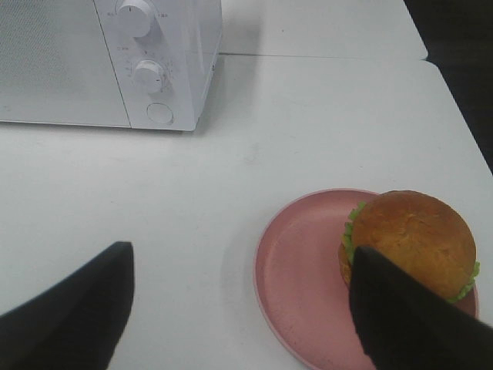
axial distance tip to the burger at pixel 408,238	161 millimeters
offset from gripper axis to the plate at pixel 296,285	54 millimeters to the right / 172 millimeters down
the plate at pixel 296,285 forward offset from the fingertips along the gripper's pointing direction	216 millimeters
